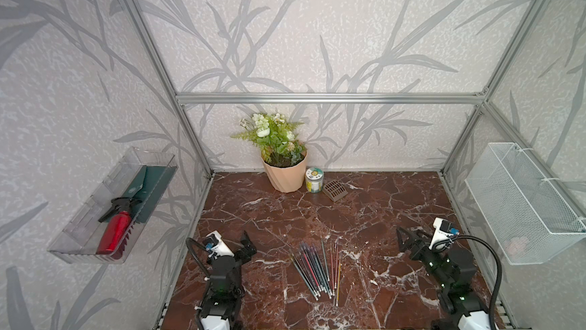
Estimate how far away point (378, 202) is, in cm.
111.3
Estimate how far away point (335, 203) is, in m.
1.106
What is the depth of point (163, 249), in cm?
92.1
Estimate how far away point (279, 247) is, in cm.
96.9
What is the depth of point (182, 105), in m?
0.968
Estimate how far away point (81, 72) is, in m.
0.603
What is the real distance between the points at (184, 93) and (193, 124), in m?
0.137
